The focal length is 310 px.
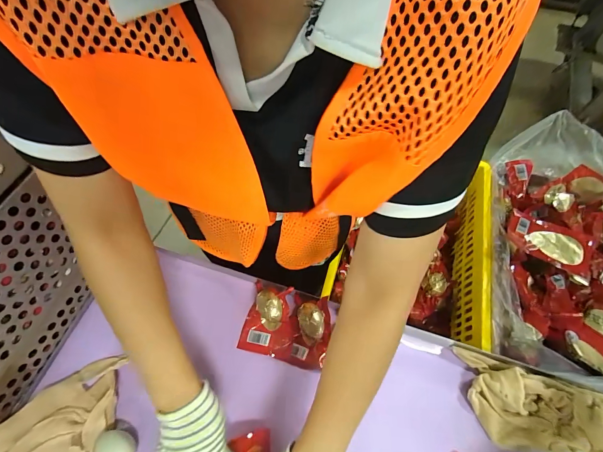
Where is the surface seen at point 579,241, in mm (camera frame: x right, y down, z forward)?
(527, 30, 591)

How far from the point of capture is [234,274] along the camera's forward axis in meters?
0.560

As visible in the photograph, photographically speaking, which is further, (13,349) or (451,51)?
(13,349)

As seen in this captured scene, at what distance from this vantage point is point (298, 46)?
17.7 centimetres

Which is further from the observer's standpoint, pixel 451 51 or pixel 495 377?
pixel 495 377

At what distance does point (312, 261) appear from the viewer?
0.568m

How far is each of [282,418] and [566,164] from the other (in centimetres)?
78.6

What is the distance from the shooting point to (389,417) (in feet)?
1.637

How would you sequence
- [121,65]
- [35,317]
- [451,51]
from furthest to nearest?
[35,317], [121,65], [451,51]

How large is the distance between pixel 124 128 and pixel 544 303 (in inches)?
27.83

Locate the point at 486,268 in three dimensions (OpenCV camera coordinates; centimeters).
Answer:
(36.2, 8.3, 60.8)

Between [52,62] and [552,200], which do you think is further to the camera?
[552,200]

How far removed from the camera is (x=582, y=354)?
0.517 m

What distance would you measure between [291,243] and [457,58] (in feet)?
1.163

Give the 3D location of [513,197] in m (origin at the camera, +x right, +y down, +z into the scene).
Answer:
(0.457, -0.061, 0.670)

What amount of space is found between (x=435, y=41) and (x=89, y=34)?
0.661ft

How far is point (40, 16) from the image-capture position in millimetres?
166

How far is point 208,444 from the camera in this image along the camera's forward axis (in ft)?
1.181

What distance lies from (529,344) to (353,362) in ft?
1.248

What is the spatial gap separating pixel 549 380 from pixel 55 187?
67.3 centimetres

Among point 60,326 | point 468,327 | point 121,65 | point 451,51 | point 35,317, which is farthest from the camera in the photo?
point 468,327

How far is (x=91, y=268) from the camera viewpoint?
0.295 meters

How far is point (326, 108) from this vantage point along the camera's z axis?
21.5cm
